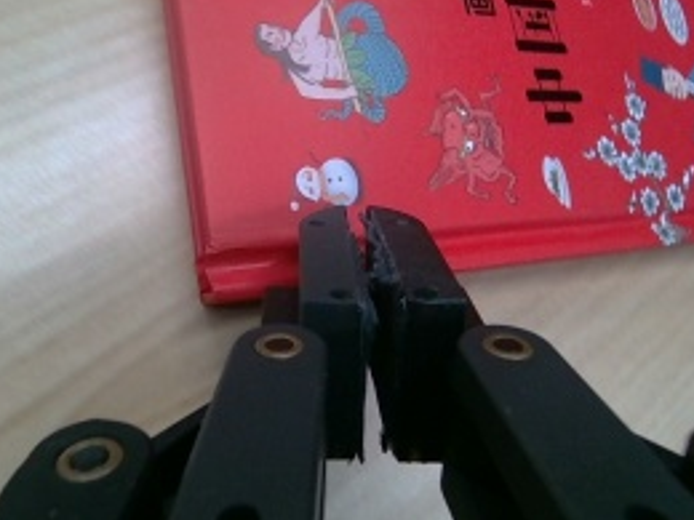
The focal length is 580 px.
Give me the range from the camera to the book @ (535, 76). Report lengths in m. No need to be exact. Close to 0.15 m.
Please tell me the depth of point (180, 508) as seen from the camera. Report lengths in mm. 48 mm or so.
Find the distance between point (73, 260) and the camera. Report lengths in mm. Somewhere near 100 mm.
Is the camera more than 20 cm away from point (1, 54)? no
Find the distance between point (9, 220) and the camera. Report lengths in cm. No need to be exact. That's 10 cm.
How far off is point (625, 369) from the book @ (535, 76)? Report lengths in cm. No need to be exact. ~8 cm
